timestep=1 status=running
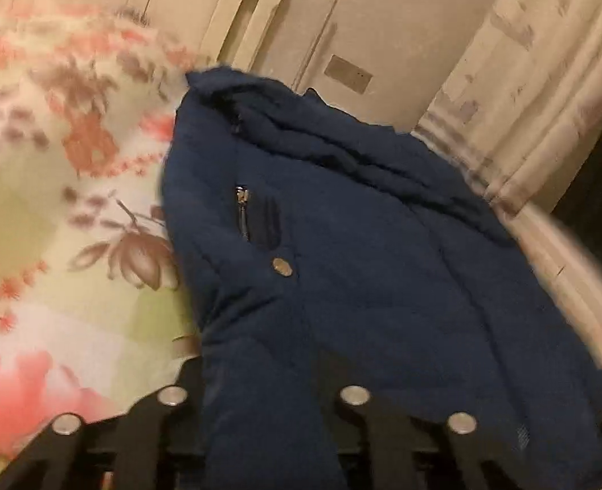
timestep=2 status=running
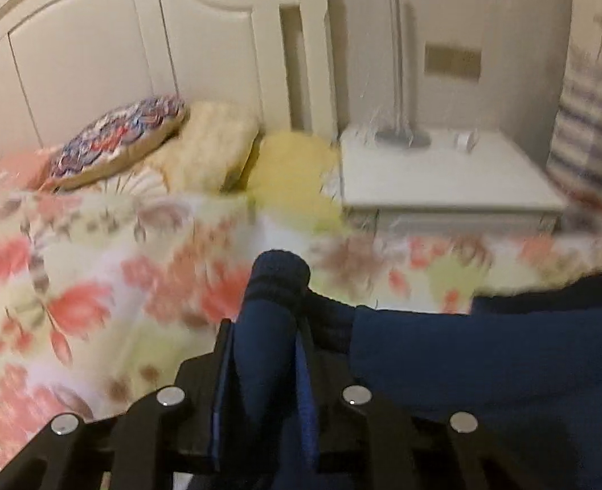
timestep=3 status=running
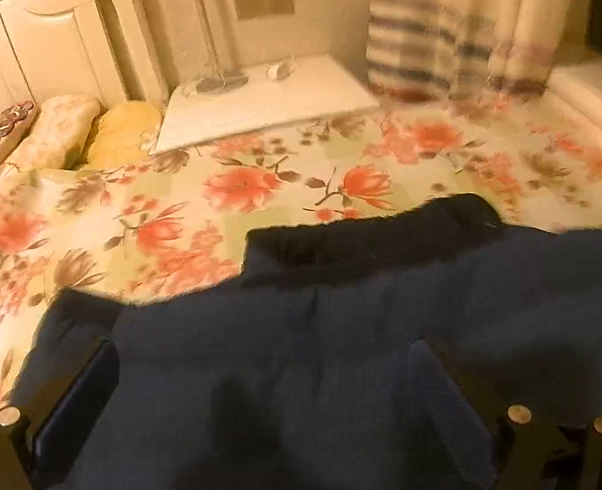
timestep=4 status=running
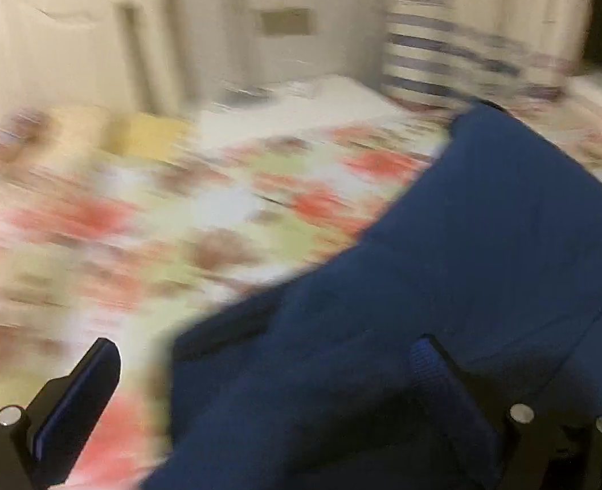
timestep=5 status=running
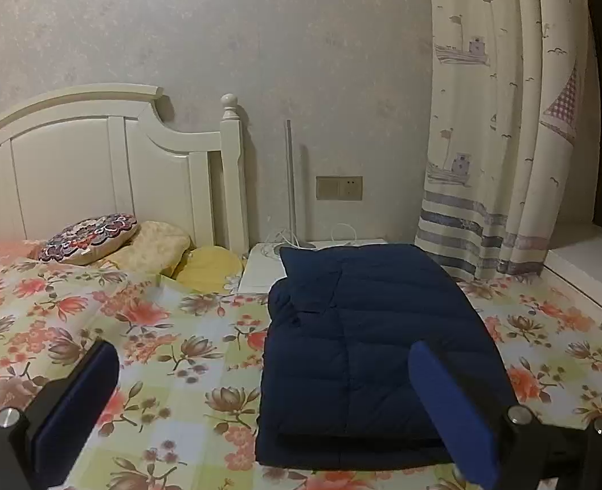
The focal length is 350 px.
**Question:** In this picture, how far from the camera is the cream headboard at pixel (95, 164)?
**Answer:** 119.9 cm

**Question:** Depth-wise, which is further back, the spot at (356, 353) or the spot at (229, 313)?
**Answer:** the spot at (229, 313)

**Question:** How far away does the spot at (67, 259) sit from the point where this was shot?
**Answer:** 90.4 cm

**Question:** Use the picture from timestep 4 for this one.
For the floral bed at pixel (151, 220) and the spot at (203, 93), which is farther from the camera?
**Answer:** the spot at (203, 93)

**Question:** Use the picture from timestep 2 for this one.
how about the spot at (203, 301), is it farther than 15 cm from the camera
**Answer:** yes

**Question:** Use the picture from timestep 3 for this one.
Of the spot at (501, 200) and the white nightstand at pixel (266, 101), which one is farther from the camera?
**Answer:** the white nightstand at pixel (266, 101)

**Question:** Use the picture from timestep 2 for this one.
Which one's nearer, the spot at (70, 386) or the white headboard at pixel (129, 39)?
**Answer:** the spot at (70, 386)

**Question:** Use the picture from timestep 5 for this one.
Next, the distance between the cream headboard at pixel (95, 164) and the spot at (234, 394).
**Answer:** 119.8 cm

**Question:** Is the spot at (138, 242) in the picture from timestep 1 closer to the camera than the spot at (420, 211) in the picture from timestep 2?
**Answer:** yes

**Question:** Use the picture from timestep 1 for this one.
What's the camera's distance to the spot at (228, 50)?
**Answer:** 111.0 cm

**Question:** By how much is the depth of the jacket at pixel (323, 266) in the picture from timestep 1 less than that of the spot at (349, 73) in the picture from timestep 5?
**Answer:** 95.9 cm

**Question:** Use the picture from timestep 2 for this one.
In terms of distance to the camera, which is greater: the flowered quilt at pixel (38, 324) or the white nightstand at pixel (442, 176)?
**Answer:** the white nightstand

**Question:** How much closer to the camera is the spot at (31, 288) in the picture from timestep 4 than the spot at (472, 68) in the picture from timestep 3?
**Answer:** 39.5 cm

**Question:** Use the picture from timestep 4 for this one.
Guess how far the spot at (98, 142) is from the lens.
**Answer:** 72.9 cm

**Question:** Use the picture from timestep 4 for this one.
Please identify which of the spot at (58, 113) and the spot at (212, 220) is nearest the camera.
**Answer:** the spot at (212, 220)

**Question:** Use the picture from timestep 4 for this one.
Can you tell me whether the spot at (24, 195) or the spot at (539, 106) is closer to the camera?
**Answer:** the spot at (24, 195)

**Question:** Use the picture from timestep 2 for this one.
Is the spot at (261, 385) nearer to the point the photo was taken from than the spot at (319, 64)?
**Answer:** yes

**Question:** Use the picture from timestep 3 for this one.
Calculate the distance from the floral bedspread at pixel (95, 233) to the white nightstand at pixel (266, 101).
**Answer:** 60.7 cm

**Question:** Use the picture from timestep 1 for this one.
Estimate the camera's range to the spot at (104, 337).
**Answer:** 13.9 cm

